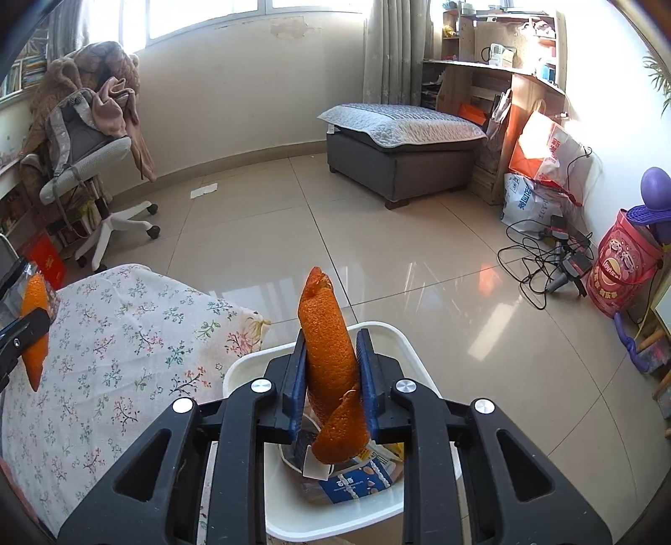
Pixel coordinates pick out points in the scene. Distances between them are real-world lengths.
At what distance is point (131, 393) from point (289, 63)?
1751 mm

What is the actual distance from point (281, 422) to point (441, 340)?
60.2cm

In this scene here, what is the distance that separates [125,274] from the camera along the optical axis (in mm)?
406

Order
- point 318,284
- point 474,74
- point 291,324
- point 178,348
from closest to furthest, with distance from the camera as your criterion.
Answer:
point 318,284, point 178,348, point 291,324, point 474,74

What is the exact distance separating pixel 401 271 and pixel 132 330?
70.0 cm

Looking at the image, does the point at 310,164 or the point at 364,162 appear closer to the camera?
the point at 364,162

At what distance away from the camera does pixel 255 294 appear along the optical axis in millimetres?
721

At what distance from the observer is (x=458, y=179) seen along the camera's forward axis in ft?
3.652

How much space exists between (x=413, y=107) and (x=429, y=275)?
0.944 meters

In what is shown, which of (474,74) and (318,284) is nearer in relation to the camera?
(318,284)

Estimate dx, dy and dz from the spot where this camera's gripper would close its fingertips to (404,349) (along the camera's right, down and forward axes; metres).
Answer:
(0.080, 0.052, 0.160)

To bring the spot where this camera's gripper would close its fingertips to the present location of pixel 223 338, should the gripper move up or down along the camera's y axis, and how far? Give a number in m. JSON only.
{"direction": "down", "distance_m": 0.051}

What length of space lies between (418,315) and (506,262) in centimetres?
44.5

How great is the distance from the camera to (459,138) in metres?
0.894

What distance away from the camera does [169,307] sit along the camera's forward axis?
0.348m

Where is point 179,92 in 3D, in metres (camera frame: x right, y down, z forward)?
(-0.978, -1.135, 1.092)

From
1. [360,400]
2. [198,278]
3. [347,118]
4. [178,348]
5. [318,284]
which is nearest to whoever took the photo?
[360,400]

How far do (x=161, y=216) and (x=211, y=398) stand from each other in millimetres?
1277

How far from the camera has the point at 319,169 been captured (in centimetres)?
141.0

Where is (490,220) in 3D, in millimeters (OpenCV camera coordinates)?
(690, -241, 990)

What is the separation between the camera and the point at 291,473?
0.322 m

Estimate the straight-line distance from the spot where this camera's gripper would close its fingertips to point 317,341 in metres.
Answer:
0.031

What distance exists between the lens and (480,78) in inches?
42.13

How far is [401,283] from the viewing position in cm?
73.3

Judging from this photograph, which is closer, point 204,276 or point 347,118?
point 204,276

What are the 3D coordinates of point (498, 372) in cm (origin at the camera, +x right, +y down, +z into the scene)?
(39.2, 23.8, 50.4)

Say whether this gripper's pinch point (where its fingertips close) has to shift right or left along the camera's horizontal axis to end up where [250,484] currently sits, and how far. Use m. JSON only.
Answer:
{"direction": "left", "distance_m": 0.020}
